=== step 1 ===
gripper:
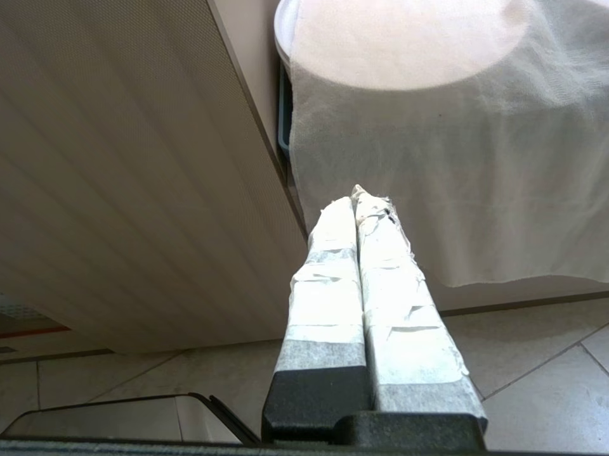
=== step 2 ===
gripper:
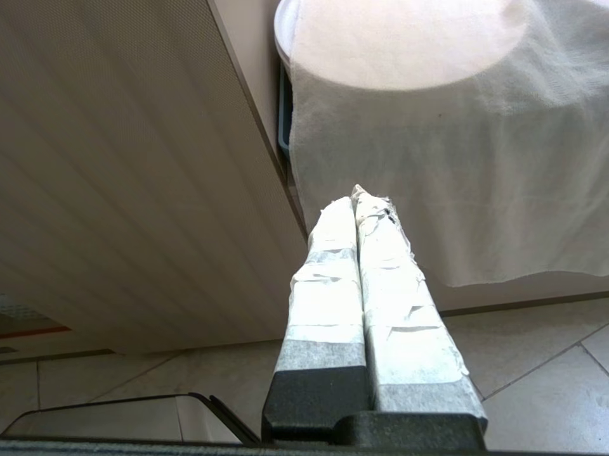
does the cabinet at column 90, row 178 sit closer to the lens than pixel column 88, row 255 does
yes

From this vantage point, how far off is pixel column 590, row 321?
0.620 m

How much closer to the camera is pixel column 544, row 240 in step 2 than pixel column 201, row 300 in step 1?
0.109 m

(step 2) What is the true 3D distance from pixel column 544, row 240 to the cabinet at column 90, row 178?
0.464 m

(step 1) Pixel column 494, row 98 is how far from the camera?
0.317 m

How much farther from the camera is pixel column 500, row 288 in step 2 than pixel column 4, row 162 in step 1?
0.254 m

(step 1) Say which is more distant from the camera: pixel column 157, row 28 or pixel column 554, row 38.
pixel column 554, row 38

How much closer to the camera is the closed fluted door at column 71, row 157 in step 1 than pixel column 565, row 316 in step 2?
0.306 m

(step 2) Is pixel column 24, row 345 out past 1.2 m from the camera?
no

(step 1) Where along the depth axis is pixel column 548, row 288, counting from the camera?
0.583 m

